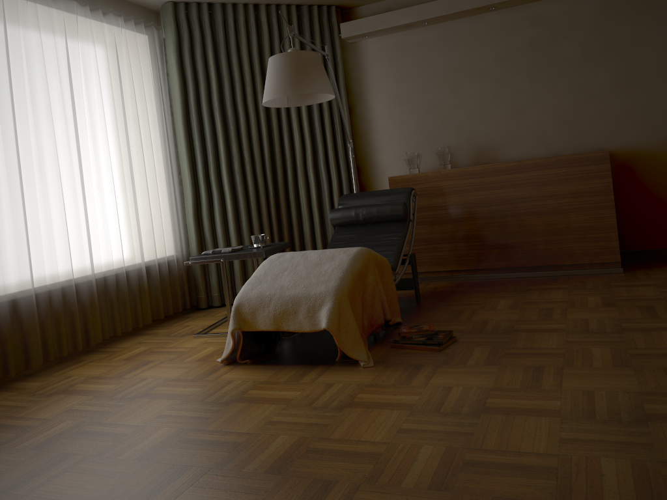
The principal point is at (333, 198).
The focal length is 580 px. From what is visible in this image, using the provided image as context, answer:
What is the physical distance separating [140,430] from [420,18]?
12.5 feet

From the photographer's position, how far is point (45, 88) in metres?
3.53

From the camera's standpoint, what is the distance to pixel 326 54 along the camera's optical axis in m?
4.22

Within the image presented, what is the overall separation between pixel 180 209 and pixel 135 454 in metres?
2.75

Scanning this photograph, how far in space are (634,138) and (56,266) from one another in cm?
422

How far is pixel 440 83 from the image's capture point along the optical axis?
197 inches

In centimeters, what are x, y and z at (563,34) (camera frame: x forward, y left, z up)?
(461, -184, 131)

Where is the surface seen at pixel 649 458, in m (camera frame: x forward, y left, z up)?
(1.61, -0.88, -0.73)

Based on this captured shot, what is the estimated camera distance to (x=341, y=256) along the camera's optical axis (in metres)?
3.08

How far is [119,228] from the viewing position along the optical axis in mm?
3957

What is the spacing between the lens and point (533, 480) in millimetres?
1567

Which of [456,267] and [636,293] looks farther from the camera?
[456,267]

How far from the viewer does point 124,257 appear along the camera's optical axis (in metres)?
4.04

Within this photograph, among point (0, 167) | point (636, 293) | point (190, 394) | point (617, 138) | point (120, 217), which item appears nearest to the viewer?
point (190, 394)

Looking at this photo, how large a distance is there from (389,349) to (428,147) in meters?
2.53

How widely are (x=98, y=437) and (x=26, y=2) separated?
104 inches

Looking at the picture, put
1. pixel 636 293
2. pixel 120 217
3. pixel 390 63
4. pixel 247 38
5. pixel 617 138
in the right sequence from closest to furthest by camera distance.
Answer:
1. pixel 636 293
2. pixel 120 217
3. pixel 617 138
4. pixel 247 38
5. pixel 390 63

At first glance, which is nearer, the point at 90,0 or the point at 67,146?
the point at 67,146

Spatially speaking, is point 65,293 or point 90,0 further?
point 90,0

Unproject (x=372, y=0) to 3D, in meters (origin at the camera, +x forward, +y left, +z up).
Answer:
(5.11, -0.34, 1.76)

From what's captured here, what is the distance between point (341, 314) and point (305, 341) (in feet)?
2.07

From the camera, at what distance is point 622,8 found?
444cm

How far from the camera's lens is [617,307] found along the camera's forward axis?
324 cm
